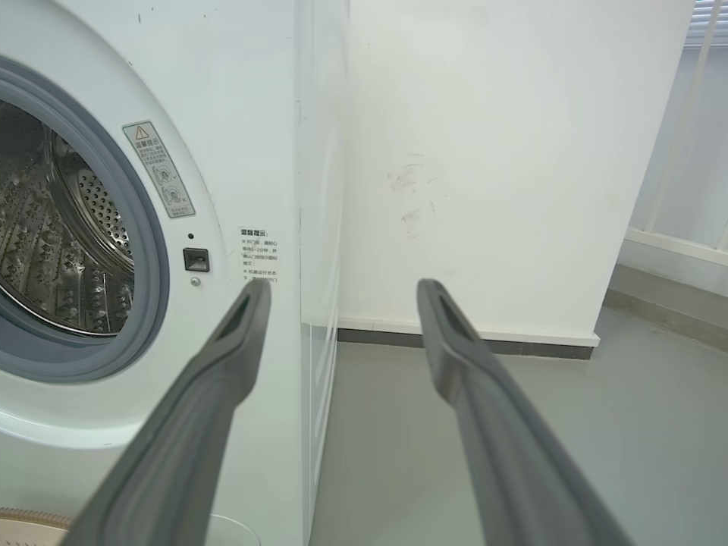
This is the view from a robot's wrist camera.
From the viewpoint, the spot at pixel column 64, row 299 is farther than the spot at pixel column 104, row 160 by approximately 31.3 cm.
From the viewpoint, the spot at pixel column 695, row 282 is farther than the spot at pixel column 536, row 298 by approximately 37.1 cm.
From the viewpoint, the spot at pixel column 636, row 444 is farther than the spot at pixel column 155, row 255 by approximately 45.5 cm.
